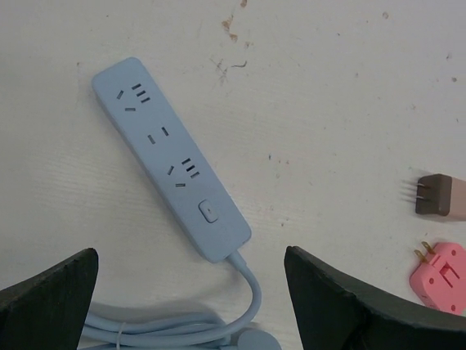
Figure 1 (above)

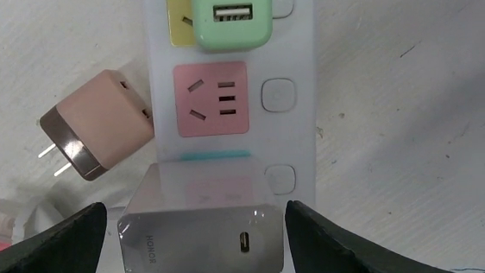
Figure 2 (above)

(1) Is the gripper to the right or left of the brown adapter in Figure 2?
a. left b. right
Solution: b
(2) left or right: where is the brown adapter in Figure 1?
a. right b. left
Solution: a
